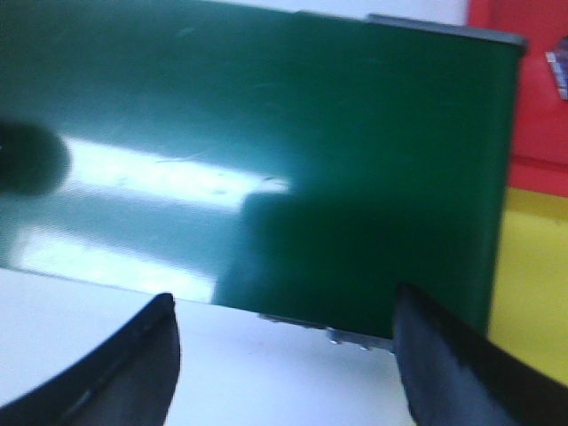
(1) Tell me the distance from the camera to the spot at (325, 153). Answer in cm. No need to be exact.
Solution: 21
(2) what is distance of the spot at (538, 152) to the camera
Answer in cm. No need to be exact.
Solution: 28
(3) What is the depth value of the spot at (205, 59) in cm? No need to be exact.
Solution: 21
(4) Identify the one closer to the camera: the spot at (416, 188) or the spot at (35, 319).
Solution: spot at (416, 188)
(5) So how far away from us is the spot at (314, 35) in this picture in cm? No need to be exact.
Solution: 21
